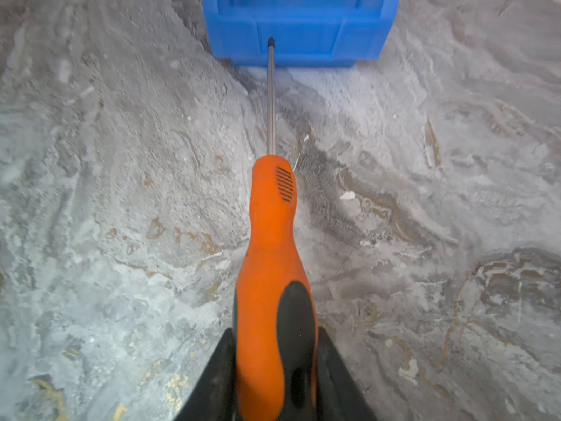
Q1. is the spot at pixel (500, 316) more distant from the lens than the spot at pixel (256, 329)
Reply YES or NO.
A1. YES

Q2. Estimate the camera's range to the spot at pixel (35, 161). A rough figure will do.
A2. It's about 20 cm away.

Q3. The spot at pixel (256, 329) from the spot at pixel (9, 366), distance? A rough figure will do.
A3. approx 19 cm

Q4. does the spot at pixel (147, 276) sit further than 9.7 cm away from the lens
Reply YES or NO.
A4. YES

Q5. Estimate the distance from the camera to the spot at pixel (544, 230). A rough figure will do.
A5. The depth is 19 cm.

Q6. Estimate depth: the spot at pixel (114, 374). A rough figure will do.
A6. About 15 cm.

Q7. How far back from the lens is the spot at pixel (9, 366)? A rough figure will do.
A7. The depth is 15 cm.

